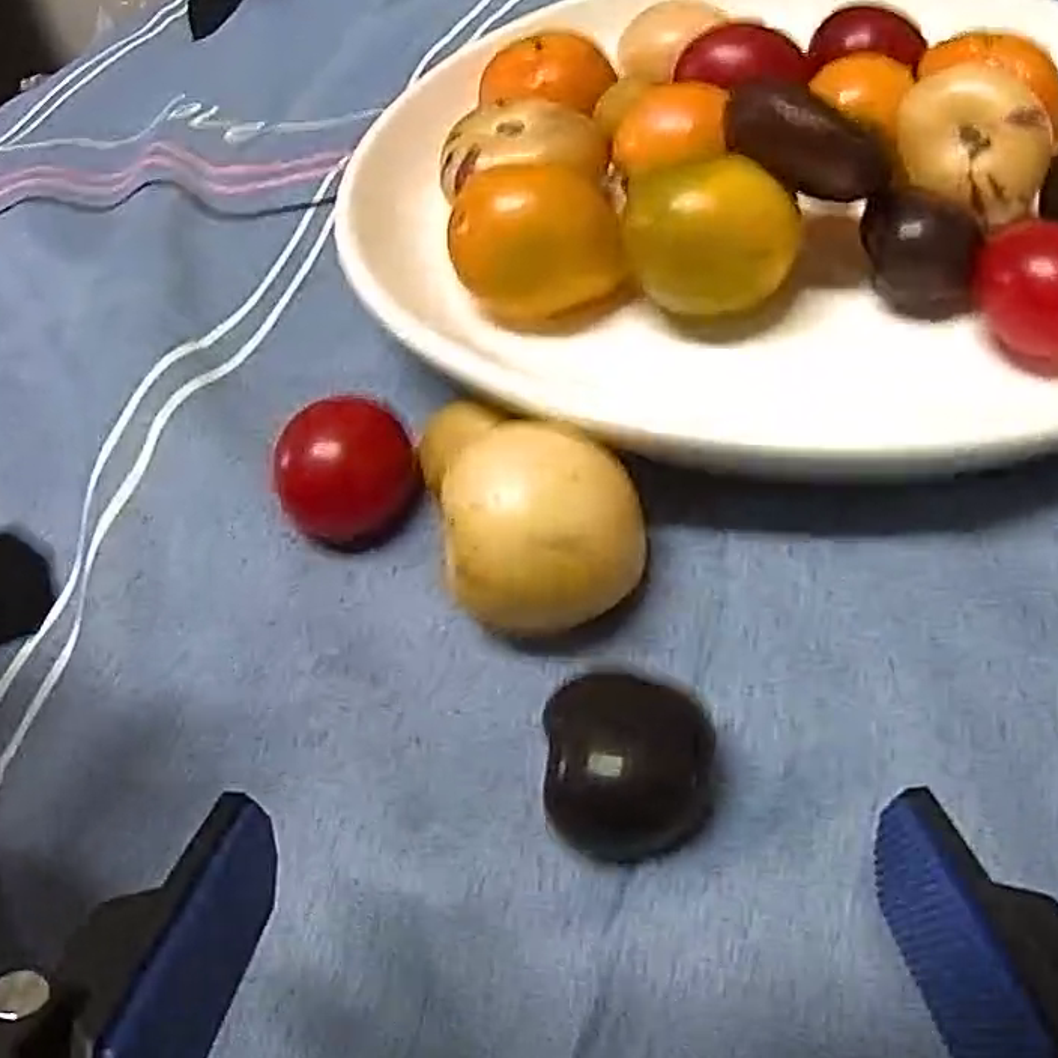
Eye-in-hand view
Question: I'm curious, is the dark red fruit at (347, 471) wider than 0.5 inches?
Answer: Yep.

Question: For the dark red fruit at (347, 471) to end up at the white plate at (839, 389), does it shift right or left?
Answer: Right.

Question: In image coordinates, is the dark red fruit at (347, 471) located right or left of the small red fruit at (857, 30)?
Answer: Left.

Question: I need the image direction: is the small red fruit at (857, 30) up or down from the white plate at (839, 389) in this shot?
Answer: Up.

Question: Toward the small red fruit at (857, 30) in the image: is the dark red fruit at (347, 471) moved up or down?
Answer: Up.

